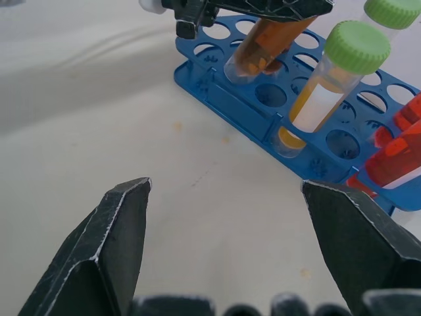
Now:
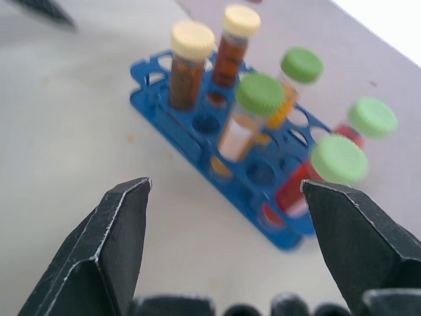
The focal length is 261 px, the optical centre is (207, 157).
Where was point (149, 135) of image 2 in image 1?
[200, 115]
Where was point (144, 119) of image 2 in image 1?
[190, 98]
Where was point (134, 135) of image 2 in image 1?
[184, 118]
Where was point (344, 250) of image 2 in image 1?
on the gripper
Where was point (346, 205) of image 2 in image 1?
on the gripper
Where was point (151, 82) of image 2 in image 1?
[198, 55]
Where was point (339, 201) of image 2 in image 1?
on the gripper
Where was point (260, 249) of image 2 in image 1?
hidden
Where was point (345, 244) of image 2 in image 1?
on the gripper
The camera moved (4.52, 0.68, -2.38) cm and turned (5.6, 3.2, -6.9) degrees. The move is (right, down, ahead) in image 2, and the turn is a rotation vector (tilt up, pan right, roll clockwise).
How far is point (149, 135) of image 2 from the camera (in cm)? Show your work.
Match in image 1: (200, 115)
Lens distortion: small
Without the rotation = (200, 115) rotated by (-5.6, -3.2, 6.9) degrees = (189, 139)
Shift in x = 189 - 149 = 40 px
Pixels from centre = 189 - 207 = -18 px
Depth = (focal length × move right - pixels from centre × move ahead) / shift = (261 × 4.52 - (-18) × (-2.38)) / 40 = (1179.72 - 42.84) / 40 = 1136.88 / 40 = 28.4 cm
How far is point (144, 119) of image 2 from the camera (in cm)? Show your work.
Match in image 1: (190, 98)
Lens distortion: small
Without the rotation = (190, 98) rotated by (-5.6, -3.2, 6.9) degrees = (181, 122)
Shift in x = 181 - 144 = 37 px
Pixels from centre = 181 - 207 = -26 px
Depth = (focal length × move right - pixels from centre × move ahead) / shift = (261 × 4.52 - (-26) × (-2.38)) / 37 = (1179.72 - 61.88) / 37 = 1117.84 / 37 = 30.2 cm
